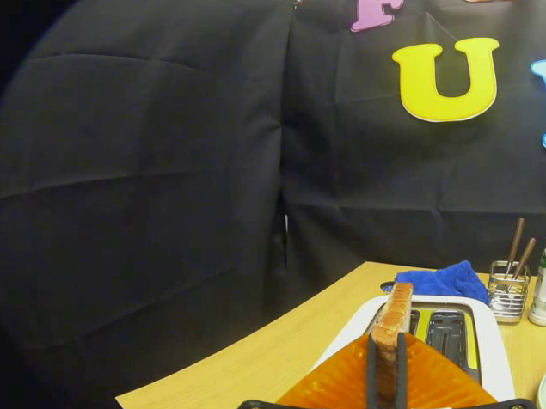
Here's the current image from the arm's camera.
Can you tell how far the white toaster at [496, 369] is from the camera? 98 mm
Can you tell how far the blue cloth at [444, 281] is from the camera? 429 mm
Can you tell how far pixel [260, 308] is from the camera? 953 mm
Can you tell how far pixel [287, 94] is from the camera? 989 mm
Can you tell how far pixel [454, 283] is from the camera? 411 mm
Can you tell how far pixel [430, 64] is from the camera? 615 mm
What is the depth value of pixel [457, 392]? 61 mm
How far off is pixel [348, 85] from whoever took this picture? 809 mm
